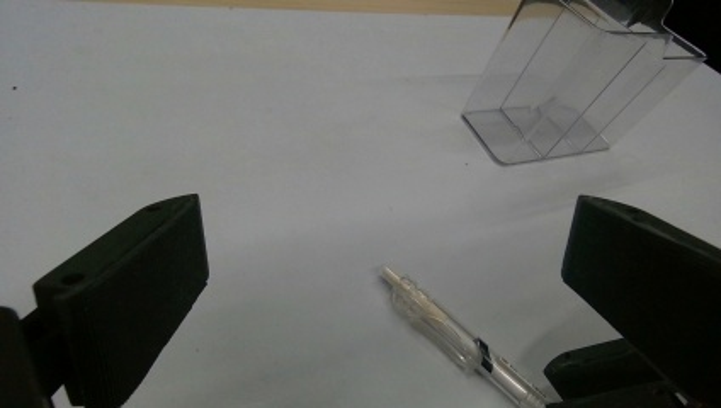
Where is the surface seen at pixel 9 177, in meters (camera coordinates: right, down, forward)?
(-0.167, -0.013, 0.174)

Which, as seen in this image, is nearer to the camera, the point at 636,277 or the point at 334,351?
the point at 636,277

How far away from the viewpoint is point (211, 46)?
0.894 feet

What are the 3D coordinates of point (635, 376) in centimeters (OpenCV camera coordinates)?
(10.7, 6.7, 14.3)

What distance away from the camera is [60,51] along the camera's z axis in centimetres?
23.3

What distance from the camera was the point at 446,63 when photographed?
0.337 meters

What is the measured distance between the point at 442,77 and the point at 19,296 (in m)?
0.308

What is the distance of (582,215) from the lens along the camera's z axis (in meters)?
0.089

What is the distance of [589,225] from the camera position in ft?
0.288

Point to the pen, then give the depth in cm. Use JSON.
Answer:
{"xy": [451, 335], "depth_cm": 17.2}

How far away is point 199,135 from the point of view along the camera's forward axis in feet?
0.714

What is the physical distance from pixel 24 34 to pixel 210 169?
16.1cm

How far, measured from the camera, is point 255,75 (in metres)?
0.264

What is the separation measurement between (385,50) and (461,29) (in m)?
0.115

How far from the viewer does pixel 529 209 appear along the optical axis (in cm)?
24.3

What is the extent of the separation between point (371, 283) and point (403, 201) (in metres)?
0.060

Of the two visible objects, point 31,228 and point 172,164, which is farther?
point 172,164

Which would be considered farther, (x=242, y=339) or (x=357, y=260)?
(x=357, y=260)
